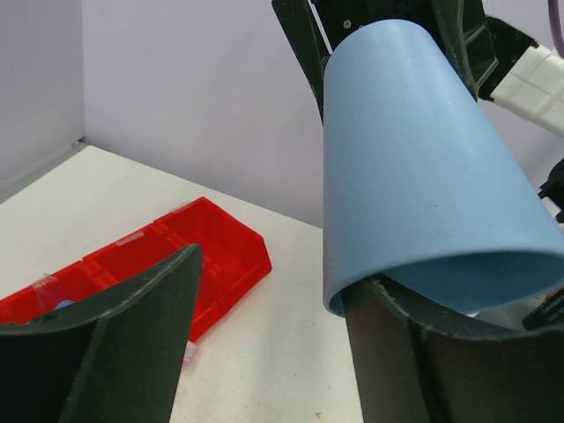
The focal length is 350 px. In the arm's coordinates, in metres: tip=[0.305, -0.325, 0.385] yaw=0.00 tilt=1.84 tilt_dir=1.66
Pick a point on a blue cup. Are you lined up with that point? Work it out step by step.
Blue cup: pixel (432, 206)
Going straight down, the gripper lands: below the picture
Gap right in the picture ≈ 0.035 m
Gap up in the picture ≈ -0.028 m (measured in the arm's xy plane; from this camera angle, the point appears above the landing spot)
Picture right, in the arm's axes = (cos(yaw), sin(yaw)) = (cos(0.00), sin(0.00)) = (1.000, 0.000)
Picture up, in the arm's axes = (-sin(yaw), cos(yaw)) = (0.000, 1.000)
Move = gap right * picture right + gap up * picture up = 0.035 * (1.000, 0.000) + (-0.028) * (0.000, 1.000) = (0.035, -0.028) m
Goal = tip + move = (0.305, -0.325) + (0.035, -0.028) = (0.340, -0.353) m
Distance to move = sqrt(0.035^2 + (-0.028)^2) = 0.045 m
Lined up (within 0.02 m)? 0.045 >= 0.02, so no
